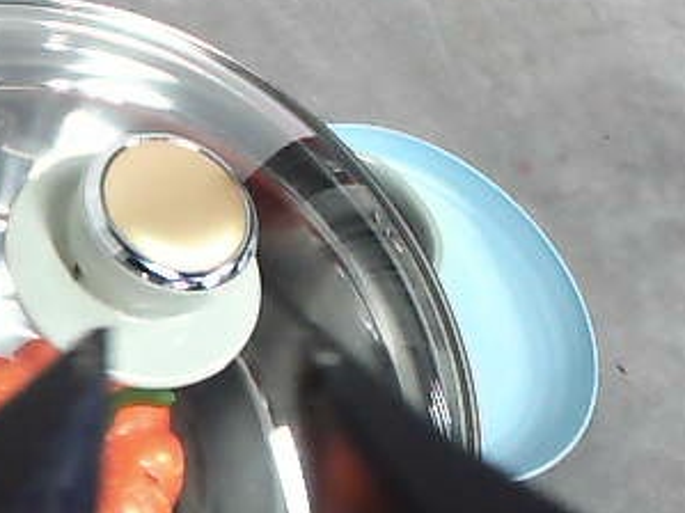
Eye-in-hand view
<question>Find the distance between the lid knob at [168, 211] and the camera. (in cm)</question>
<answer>I'd say 24.7 cm.</answer>
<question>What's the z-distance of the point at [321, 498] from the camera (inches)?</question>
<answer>Depth: 4.6 in.</answer>
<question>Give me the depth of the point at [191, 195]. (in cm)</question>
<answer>Its depth is about 25.3 cm.</answer>
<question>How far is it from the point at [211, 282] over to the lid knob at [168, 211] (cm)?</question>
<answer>approx 2.0 cm</answer>
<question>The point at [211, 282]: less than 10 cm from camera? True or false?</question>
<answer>false</answer>
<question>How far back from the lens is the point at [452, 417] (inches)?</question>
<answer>Approximately 13.3 in.</answer>
